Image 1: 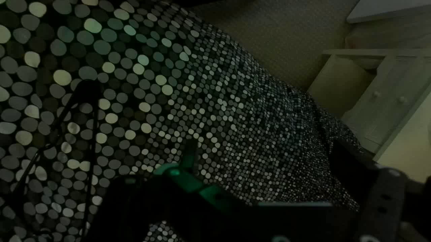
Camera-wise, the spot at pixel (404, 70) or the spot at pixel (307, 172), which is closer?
The spot at pixel (307, 172)

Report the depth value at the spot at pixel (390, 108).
Approx. 83.0 centimeters

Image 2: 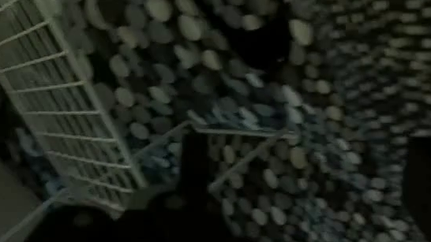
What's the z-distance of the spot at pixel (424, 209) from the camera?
Approx. 15.6 centimeters

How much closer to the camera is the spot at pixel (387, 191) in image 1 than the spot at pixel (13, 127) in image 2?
121.9 centimeters

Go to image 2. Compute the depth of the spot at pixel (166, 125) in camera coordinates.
Approx. 74.5 centimeters

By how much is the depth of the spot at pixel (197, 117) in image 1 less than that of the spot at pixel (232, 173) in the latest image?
14.3 centimeters

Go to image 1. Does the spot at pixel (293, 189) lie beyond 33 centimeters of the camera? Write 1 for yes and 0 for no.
1

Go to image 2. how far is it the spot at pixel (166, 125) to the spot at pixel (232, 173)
Approx. 11.7 centimeters

